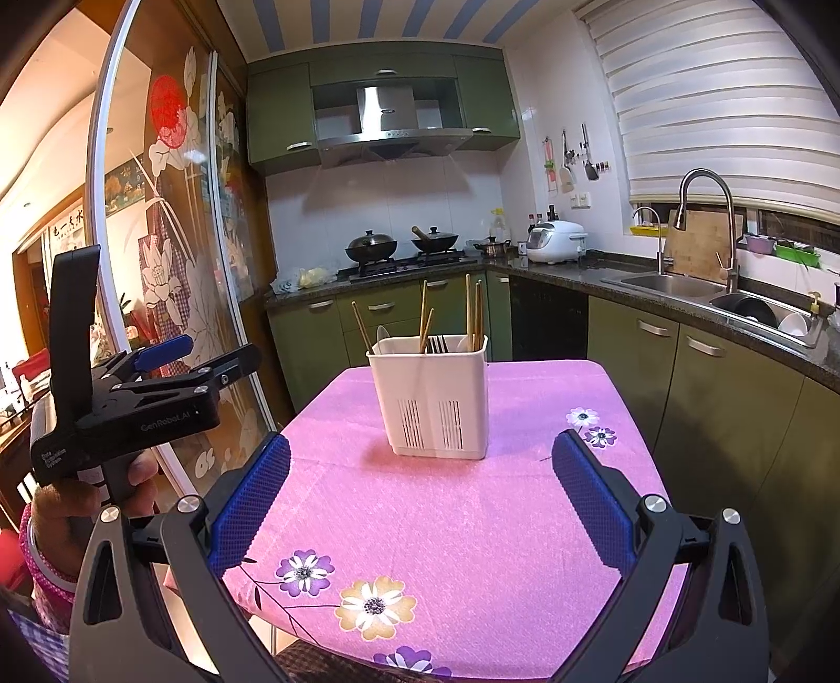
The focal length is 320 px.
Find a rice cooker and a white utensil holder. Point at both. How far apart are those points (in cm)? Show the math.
Rice cooker: pixel (555, 240), depth ≈ 141.1 cm
White utensil holder: pixel (433, 397), depth ≈ 38.8 cm
Gap in the image plane ≈ 87.0 cm
Depth gap = 141.1 − 38.8 = 102.3 cm
Straight-line distance = √(gap in the image plane² + depth gap²) = √(87.0² + 102.3²) = 134.3 cm
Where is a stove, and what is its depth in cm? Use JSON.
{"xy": [380, 269], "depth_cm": 188.4}
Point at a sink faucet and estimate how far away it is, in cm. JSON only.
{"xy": [681, 214], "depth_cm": 73.5}
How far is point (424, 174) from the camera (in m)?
2.107
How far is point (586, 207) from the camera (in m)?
1.536
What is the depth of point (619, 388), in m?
0.934
